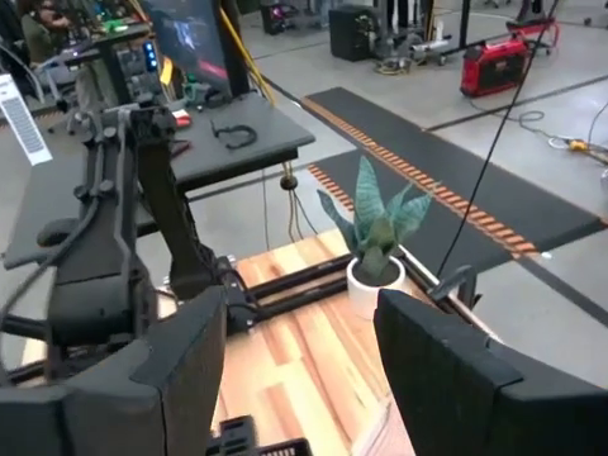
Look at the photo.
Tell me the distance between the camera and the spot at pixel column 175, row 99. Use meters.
1.38
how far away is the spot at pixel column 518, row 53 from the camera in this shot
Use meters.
3.91
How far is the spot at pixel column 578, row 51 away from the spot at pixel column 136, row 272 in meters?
5.59
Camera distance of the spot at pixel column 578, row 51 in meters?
4.62
